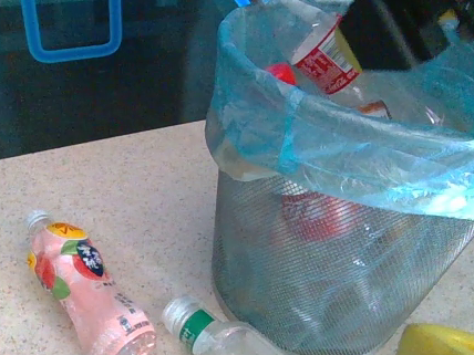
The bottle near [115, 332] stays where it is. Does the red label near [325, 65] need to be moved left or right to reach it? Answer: left
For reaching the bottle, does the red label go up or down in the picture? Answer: down
